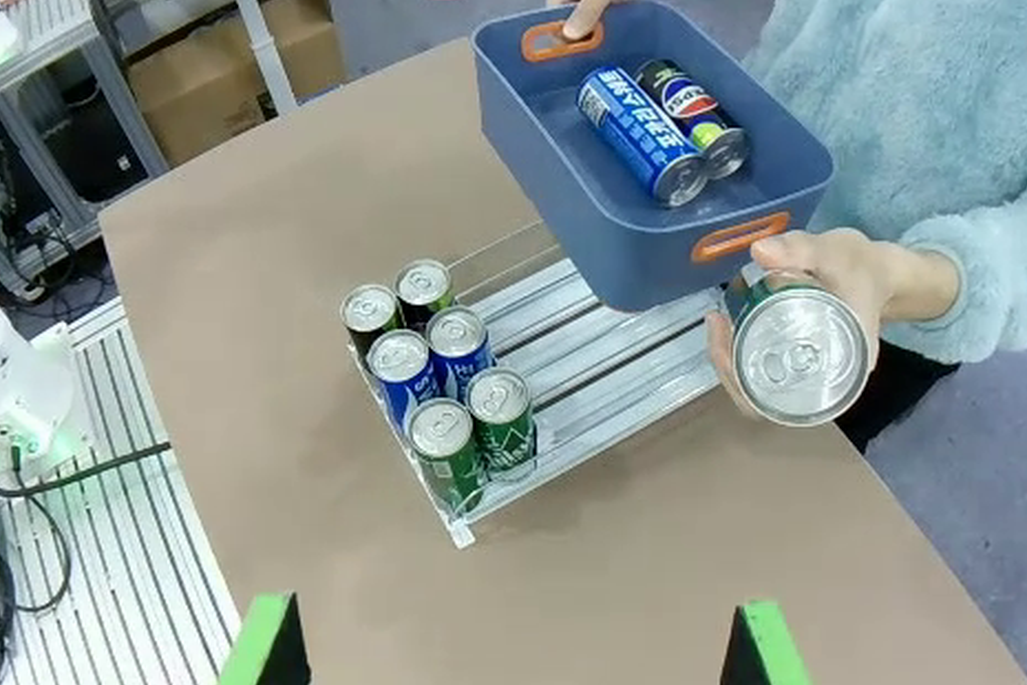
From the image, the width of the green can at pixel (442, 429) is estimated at 0.048 meters.
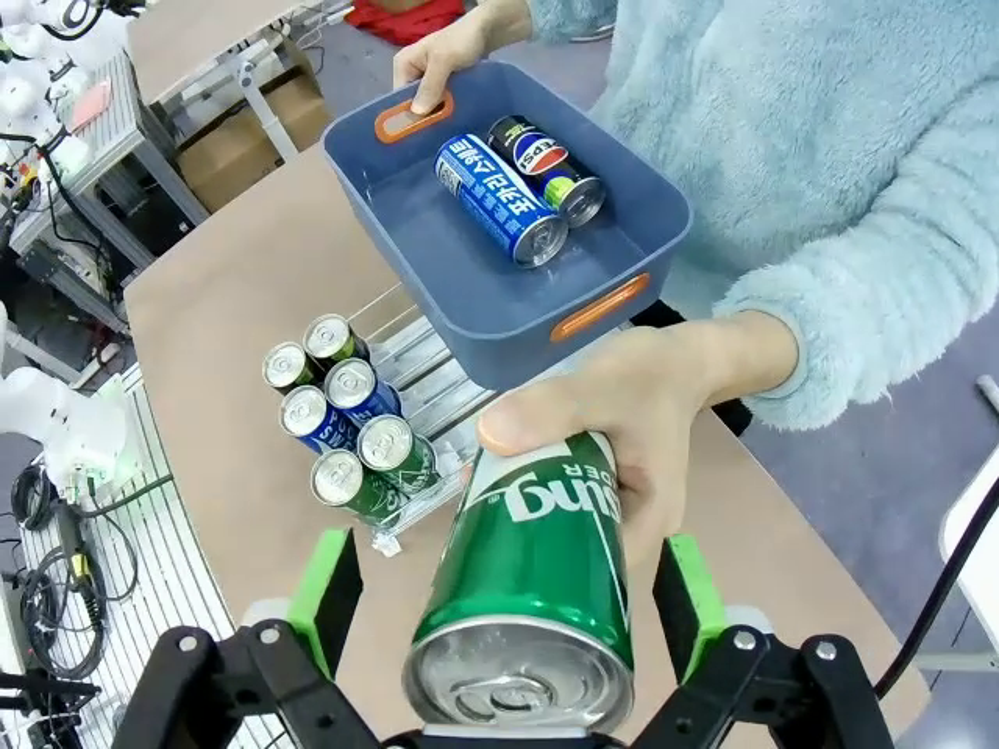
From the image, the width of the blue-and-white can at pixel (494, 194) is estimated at 0.048 meters.
